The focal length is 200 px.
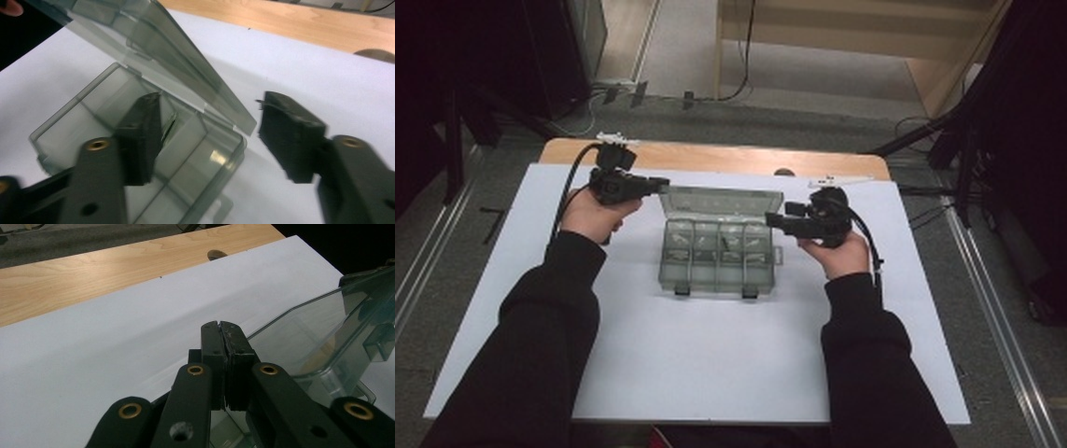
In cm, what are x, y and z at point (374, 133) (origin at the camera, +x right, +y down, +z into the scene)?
(15.2, 1.9, 17.2)

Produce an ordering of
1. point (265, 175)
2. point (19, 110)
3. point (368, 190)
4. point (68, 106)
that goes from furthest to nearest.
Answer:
point (19, 110) → point (68, 106) → point (265, 175) → point (368, 190)

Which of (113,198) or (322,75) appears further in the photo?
(322,75)

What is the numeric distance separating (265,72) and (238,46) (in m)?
0.061

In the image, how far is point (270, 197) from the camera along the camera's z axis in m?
0.167

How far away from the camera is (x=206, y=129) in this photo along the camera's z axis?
0.684 ft

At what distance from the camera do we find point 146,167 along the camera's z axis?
0.075 metres

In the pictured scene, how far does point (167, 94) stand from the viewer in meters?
0.212

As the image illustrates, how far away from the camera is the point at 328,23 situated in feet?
0.946

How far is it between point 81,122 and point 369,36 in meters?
0.383

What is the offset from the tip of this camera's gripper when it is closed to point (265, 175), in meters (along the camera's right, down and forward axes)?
(0.052, 0.049, 0.066)

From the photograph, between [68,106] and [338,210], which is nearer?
[338,210]

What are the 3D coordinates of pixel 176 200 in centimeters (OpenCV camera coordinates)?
(-1.9, 8.1, 18.5)

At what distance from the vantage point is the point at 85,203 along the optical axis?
5.0 cm

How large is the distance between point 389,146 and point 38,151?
0.324 m

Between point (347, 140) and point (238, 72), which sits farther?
point (238, 72)

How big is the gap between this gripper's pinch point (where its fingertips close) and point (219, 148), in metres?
0.096

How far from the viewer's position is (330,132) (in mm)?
182

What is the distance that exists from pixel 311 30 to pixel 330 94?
13.4cm

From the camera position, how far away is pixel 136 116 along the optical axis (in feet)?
0.268

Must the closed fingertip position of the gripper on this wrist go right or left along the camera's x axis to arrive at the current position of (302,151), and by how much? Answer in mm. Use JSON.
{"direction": "right", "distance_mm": 30}

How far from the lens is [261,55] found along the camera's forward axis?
10.10 inches

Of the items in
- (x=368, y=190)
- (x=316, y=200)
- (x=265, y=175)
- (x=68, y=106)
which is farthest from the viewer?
(x=68, y=106)

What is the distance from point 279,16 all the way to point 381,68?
0.171 meters

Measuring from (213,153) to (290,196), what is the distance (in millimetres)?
75

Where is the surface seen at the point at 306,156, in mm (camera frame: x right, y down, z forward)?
(41, 17, 75)

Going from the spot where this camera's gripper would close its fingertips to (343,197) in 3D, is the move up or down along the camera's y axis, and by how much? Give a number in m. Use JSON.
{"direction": "down", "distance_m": 0.018}
